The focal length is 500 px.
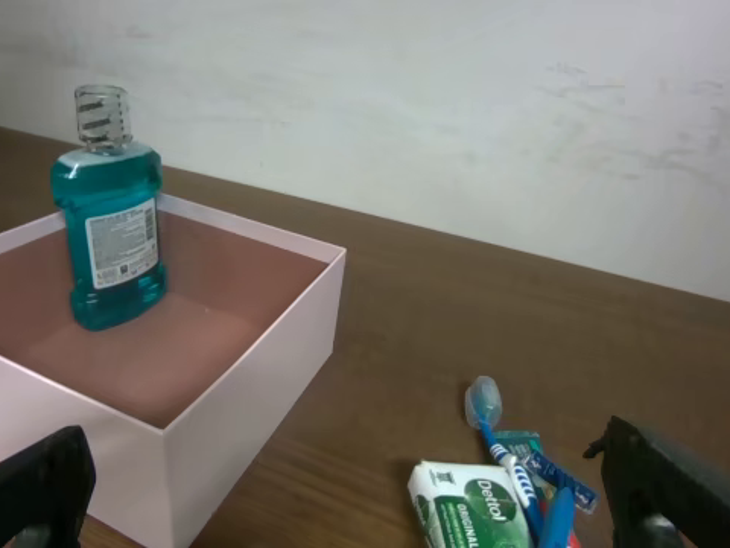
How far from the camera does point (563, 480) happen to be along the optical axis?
0.920 ft

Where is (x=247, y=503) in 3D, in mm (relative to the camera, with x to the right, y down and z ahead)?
(-64, 124, 262)

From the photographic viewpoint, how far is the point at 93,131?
300mm

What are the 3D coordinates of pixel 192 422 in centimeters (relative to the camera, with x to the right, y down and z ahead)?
(-7.2, 6.1, 19.9)

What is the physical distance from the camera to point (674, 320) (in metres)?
0.519

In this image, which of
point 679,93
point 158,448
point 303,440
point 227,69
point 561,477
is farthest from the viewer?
point 227,69

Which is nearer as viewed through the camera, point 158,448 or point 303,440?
point 158,448

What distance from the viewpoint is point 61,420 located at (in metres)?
0.205

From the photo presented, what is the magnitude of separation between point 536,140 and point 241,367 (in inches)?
17.63

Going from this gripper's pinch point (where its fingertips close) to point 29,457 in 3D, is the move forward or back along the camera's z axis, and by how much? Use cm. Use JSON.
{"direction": "back", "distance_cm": 2.1}

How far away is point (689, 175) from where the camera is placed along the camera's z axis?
0.528 meters

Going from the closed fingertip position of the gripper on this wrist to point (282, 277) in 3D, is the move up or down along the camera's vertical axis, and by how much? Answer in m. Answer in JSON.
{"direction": "up", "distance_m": 0.032}

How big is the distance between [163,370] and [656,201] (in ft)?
1.704

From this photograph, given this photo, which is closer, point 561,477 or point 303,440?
point 561,477

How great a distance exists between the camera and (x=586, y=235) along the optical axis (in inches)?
23.00

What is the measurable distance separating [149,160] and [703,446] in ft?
1.440

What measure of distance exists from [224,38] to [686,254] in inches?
23.24

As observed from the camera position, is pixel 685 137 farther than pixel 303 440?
Yes

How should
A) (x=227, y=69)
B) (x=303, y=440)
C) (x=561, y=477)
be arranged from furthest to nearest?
1. (x=227, y=69)
2. (x=303, y=440)
3. (x=561, y=477)

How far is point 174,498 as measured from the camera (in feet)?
0.679

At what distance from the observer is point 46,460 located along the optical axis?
0.248ft

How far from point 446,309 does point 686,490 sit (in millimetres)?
393

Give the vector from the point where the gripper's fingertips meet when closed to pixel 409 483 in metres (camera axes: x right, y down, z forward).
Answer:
(0.031, 0.079, 0.175)

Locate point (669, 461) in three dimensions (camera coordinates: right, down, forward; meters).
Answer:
(0.048, 0.030, 0.081)

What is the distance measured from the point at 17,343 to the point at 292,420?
199 mm

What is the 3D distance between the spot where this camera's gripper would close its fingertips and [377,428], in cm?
24.1

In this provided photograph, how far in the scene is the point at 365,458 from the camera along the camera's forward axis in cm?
30.3
